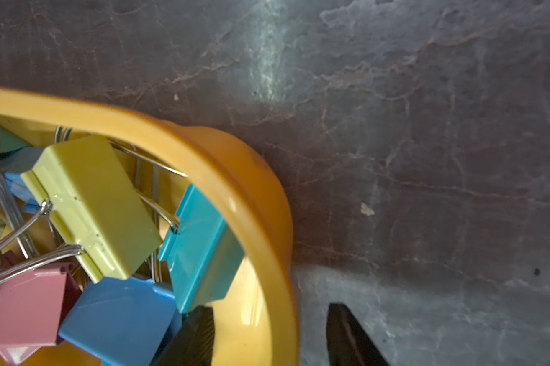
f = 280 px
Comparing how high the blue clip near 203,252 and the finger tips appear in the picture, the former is higher.
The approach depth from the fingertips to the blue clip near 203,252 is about 1.6 centimeters.
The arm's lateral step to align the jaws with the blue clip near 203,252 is 2.4 centimeters left.
